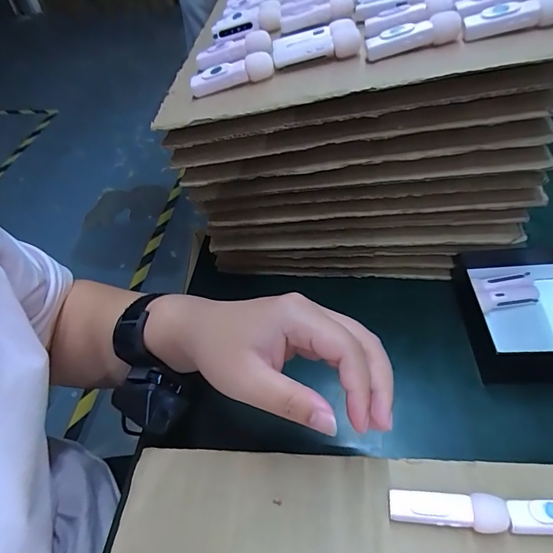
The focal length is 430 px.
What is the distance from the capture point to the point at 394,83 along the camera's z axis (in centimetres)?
28.8

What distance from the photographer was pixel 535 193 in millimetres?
347

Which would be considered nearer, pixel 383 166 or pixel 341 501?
pixel 341 501

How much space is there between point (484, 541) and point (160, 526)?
0.192 meters

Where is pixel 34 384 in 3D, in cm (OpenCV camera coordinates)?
(-14.2, 6.4, 25.1)

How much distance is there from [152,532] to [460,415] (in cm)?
24.4

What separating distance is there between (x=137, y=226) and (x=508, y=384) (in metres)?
1.550

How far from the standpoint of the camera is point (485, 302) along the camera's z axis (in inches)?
15.30

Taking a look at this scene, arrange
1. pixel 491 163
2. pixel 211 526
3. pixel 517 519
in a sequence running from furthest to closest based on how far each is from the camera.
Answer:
pixel 491 163 → pixel 211 526 → pixel 517 519

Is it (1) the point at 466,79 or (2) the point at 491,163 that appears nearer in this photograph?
(1) the point at 466,79

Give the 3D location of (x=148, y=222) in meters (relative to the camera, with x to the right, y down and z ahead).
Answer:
(-0.504, -0.214, 1.684)

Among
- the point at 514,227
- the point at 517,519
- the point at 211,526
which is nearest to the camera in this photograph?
the point at 517,519

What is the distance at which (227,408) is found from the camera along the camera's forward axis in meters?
0.358

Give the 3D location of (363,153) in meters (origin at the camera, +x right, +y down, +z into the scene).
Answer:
(0.068, -0.095, 0.332)

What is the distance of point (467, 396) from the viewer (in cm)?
35.4

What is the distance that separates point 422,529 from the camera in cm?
25.0

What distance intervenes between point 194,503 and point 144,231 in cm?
151.0

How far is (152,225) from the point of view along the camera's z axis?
5.517ft

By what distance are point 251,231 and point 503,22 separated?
25.1 cm

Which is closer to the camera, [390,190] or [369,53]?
[369,53]

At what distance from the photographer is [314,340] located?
236 mm

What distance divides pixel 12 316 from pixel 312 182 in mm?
234

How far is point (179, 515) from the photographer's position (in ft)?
0.883
